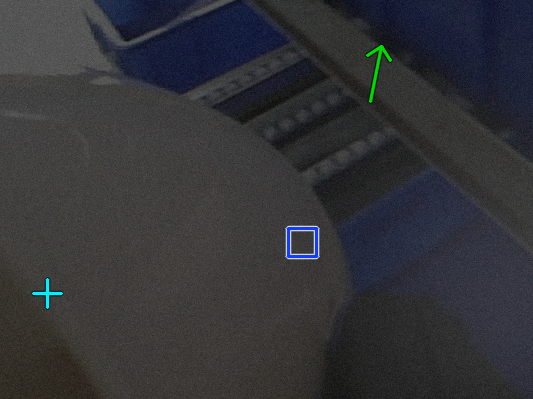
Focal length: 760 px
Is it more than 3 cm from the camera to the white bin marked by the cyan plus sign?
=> yes
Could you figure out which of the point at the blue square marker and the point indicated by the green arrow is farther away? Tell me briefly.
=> The point indicated by the green arrow, by depth.
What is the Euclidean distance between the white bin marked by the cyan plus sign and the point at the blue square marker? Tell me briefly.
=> Approximately 4.4 cm.
